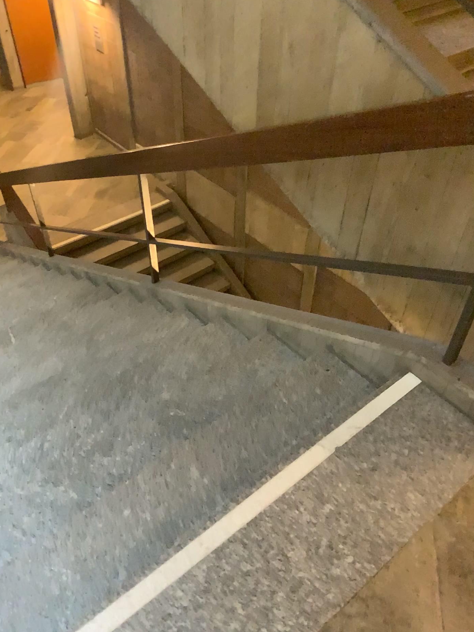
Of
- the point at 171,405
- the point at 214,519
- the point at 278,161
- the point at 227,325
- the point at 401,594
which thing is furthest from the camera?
the point at 227,325

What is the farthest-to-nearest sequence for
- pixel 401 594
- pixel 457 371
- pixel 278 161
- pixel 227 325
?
pixel 227 325
pixel 278 161
pixel 457 371
pixel 401 594

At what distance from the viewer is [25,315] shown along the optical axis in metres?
3.62

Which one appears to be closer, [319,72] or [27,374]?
[319,72]

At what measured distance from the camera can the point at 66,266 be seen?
175 inches

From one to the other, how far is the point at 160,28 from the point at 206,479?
1.91 metres

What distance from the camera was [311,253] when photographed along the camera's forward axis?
2.19 metres

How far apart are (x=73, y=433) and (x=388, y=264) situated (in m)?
1.34

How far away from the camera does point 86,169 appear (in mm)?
2943

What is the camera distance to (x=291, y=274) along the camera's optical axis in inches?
94.7

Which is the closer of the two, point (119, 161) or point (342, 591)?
point (342, 591)

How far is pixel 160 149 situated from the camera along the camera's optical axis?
2.42 meters

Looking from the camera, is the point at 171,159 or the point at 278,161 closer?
the point at 278,161

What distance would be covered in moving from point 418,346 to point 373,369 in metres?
0.19

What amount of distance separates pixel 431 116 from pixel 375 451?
913mm

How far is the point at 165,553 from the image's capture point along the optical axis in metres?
1.44

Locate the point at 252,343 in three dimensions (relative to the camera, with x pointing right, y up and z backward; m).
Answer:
(0.07, -0.12, -2.40)

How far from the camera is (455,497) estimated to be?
57.3 inches

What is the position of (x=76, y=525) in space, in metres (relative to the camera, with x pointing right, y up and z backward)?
(-0.46, -0.60, -1.57)

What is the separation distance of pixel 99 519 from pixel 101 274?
2562 mm

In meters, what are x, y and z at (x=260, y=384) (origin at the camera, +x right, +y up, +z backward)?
(0.09, -0.26, -2.06)

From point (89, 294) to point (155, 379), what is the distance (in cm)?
162

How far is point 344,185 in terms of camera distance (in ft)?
6.27
